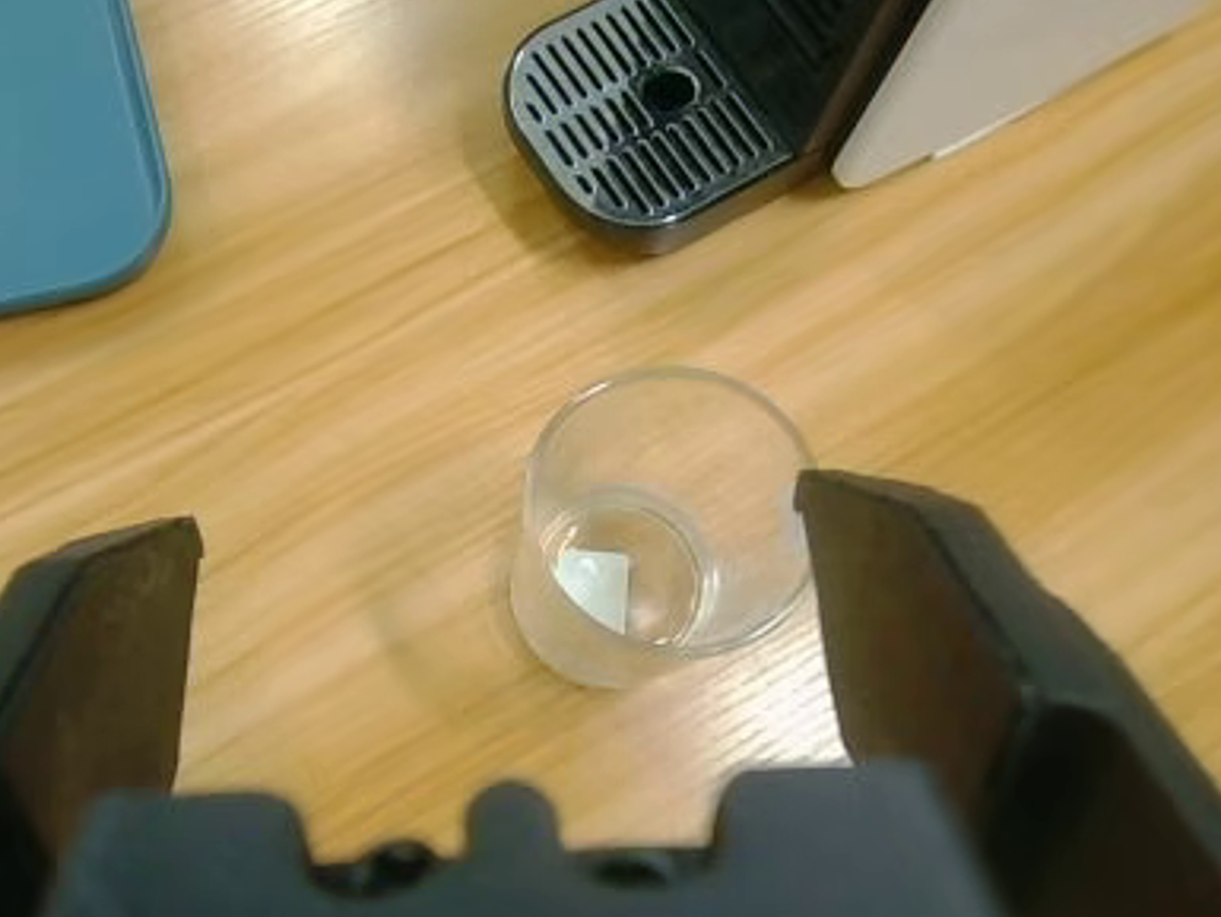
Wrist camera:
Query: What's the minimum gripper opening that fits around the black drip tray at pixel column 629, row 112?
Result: 3 in
